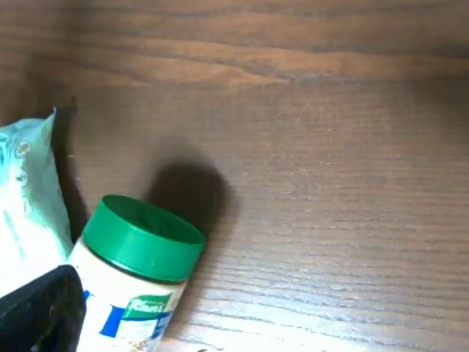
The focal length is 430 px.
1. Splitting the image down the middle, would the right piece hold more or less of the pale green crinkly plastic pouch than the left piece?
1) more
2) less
2
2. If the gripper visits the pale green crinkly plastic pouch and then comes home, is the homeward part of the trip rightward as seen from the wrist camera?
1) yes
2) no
1
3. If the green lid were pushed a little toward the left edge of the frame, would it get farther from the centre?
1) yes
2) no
1
